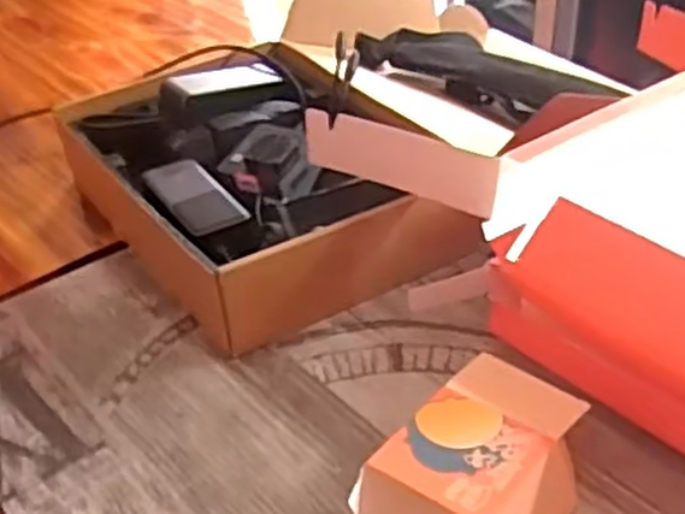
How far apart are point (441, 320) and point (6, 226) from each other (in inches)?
17.72

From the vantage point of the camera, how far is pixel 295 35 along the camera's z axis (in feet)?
3.30

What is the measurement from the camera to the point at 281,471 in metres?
0.59

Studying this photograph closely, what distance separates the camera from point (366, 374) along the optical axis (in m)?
0.66

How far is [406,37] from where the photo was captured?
1057 mm

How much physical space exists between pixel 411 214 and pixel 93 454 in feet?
1.01

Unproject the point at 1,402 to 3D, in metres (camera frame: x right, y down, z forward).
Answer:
(-0.259, 0.112, 0.665)

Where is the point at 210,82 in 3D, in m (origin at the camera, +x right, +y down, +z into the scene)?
(-0.136, -0.178, 0.921)

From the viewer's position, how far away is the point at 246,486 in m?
0.58

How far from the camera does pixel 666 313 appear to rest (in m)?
0.55

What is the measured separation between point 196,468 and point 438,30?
0.72m

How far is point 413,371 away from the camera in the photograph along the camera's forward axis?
664 mm

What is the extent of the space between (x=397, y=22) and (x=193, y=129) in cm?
32.6

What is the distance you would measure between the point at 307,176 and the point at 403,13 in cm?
34.4

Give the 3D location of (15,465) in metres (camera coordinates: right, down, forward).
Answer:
(-0.229, 0.147, 0.609)

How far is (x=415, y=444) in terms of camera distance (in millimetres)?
537

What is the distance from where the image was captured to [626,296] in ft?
1.86

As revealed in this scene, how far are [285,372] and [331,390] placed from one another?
43mm
